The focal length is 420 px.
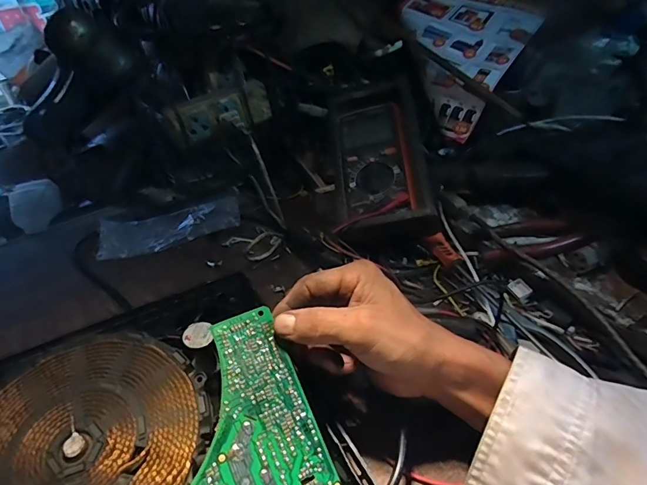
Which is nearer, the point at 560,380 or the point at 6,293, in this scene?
the point at 560,380

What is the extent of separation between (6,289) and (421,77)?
627 millimetres

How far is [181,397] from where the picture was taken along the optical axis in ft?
1.061

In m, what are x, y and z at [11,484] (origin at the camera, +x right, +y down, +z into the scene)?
(-0.210, 0.163, 0.285)

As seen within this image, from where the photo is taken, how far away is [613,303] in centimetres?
39.2

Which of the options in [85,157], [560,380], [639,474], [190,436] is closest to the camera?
[639,474]

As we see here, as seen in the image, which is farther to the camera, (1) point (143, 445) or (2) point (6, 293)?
(2) point (6, 293)

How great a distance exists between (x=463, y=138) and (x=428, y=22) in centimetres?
22.5

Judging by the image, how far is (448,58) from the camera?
0.626 m

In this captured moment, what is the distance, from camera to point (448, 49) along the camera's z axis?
25.17 inches

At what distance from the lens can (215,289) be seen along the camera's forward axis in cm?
43.3

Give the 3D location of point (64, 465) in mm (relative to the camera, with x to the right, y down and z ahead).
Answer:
(-179, 154, 291)

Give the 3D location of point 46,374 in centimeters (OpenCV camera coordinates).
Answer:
(-22.2, 10.5, 33.8)

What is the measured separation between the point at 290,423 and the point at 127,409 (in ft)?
0.427

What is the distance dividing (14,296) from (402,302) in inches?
17.53

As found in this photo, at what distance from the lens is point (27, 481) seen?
286 mm

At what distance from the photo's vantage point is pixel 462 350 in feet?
0.936

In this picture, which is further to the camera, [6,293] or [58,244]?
[58,244]

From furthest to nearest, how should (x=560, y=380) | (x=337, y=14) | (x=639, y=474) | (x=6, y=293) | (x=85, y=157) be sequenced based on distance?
(x=85, y=157) > (x=337, y=14) > (x=6, y=293) > (x=560, y=380) > (x=639, y=474)

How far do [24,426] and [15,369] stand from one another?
55mm

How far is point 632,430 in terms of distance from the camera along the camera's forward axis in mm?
249

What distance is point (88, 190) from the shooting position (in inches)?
74.53

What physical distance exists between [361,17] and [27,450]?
2.320ft
